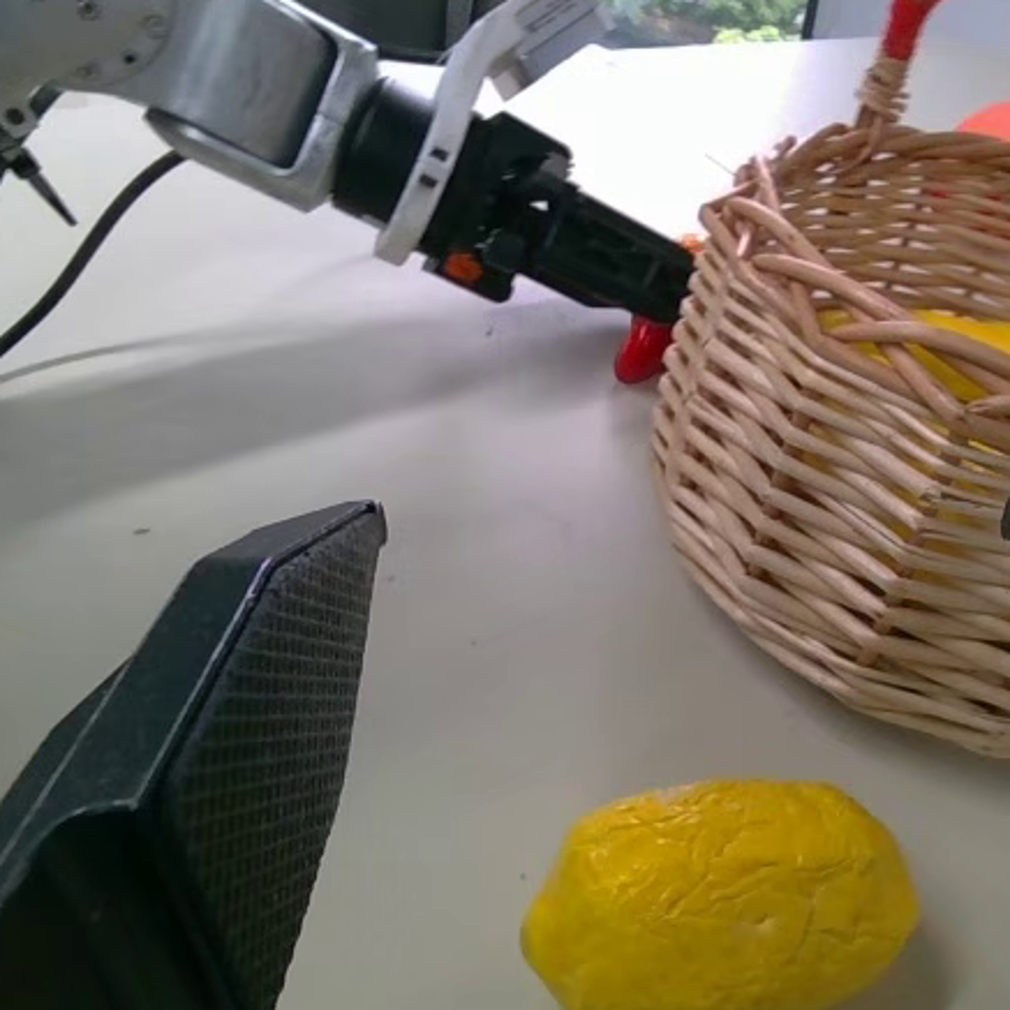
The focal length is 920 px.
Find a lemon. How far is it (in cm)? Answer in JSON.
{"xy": [722, 934], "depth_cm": 15.6}
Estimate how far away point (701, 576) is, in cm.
25.6
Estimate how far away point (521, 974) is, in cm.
18.0
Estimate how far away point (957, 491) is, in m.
0.182
